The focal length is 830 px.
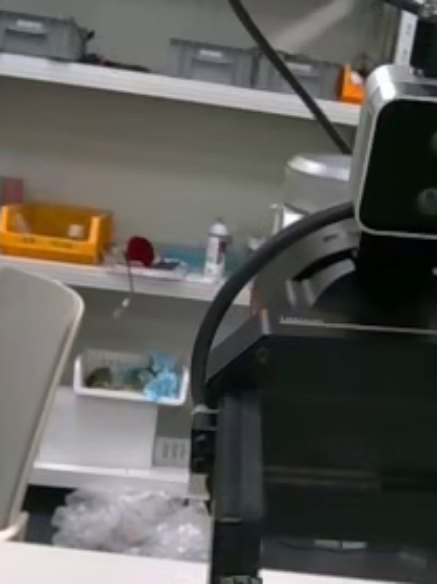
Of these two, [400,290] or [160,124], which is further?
[160,124]

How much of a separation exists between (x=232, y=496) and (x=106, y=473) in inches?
115.54

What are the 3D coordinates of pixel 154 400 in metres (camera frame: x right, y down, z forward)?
(-0.215, 0.371, 2.775)

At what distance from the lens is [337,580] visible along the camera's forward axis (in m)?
0.972

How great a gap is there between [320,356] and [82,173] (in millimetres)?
3009

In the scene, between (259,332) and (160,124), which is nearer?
(259,332)

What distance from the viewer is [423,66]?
0.222 m

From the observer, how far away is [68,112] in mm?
3113

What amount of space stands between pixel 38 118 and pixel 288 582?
248.5 centimetres

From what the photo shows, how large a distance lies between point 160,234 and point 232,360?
2.979m

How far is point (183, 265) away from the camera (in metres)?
2.969

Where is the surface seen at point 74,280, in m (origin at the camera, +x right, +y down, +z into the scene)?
(-0.463, -0.030, 2.705)

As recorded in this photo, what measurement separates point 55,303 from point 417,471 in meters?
1.019

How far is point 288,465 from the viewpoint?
0.232 m

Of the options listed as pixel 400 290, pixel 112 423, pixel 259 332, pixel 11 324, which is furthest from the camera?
pixel 112 423

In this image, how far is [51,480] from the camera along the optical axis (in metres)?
3.023

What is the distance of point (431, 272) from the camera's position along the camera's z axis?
269 mm

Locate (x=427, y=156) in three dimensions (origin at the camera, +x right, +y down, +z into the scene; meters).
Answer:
(0.056, -0.036, 0.222)

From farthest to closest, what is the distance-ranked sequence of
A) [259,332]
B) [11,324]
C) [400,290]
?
[11,324], [400,290], [259,332]

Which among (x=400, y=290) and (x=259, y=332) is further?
(x=400, y=290)

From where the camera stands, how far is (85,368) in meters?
2.948

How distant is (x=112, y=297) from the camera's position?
304.3cm

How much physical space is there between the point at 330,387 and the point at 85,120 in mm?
3011
